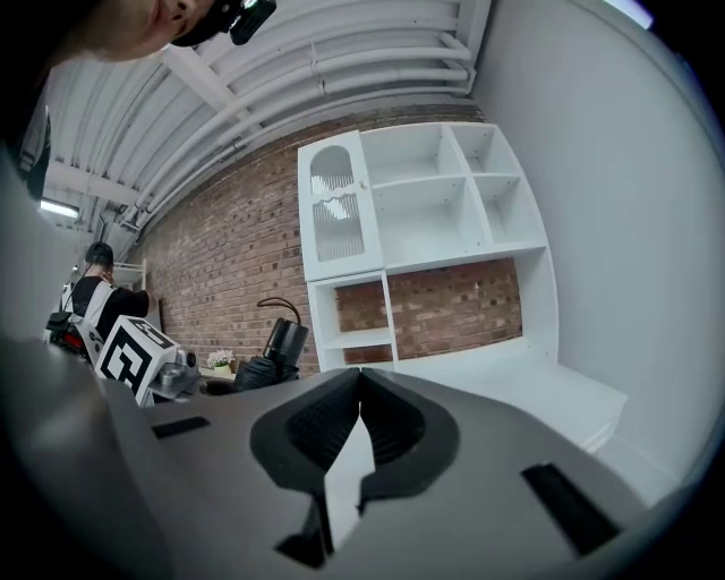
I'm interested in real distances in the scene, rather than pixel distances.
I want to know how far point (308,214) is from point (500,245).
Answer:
734 mm
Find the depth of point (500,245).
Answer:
521 mm
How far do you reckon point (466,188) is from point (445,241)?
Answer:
270 mm
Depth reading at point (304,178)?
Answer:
643 mm
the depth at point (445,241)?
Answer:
780 mm
